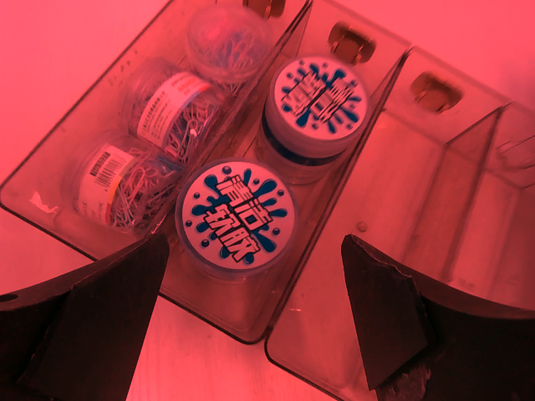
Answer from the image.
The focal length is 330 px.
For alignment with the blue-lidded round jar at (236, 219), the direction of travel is left.
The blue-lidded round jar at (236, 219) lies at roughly 16.8 centimetres from the camera.
